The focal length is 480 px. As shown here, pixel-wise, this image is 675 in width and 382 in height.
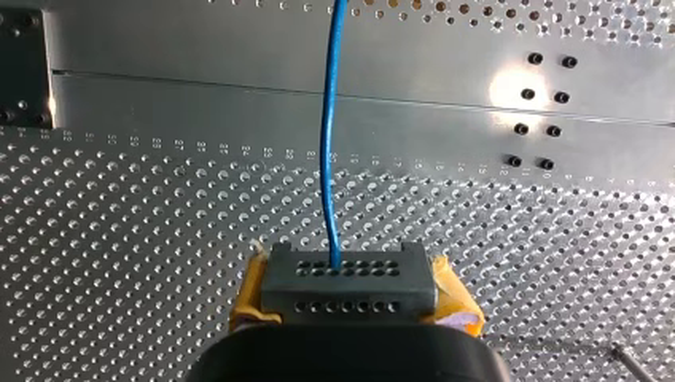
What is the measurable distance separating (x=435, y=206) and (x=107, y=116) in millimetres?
309

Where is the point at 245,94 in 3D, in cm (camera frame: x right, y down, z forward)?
(-8.3, -9.7, 42.3)

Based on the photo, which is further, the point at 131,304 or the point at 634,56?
the point at 131,304

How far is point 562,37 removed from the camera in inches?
16.18

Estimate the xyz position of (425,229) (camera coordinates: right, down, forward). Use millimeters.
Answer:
(84, 25, 464)

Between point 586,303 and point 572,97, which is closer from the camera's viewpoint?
point 572,97

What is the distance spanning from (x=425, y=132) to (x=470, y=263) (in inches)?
5.48

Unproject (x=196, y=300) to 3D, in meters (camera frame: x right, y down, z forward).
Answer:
(-0.144, 0.096, 0.484)

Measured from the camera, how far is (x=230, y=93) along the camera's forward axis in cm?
42.3

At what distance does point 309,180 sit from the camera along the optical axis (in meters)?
0.450

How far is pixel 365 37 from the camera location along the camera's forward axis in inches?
16.13

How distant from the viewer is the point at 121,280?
0.478m

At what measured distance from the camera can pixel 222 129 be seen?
1.420 feet

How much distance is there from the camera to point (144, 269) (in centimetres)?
47.3

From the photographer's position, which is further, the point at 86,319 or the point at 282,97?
the point at 86,319

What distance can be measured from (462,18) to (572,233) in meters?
0.229

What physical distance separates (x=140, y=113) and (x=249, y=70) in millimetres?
105

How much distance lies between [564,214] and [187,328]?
0.391 meters

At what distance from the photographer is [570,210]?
0.461 metres

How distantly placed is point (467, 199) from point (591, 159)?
11.7 centimetres

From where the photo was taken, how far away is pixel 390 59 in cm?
41.6
